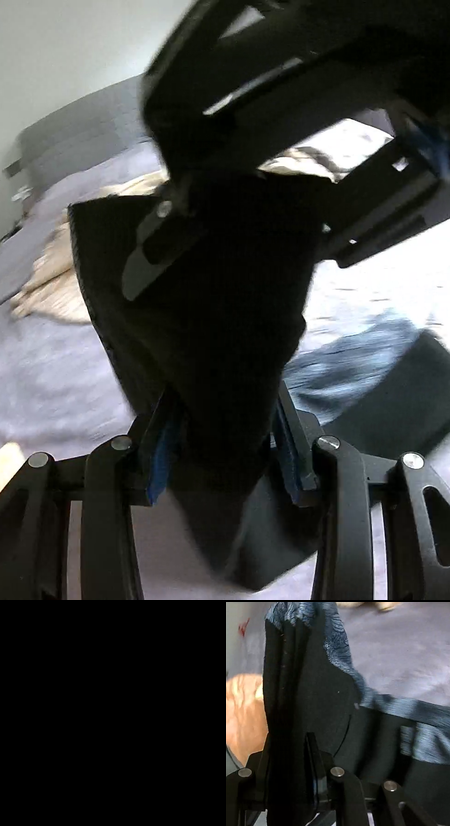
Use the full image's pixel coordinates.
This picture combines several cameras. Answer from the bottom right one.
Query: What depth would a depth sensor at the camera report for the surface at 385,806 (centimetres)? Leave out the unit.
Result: 6.7
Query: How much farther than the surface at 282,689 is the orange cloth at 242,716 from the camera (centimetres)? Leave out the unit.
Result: 51.3
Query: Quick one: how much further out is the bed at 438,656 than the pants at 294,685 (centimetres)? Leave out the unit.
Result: 15.7
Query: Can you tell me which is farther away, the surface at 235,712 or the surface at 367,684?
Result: surface at 235,712
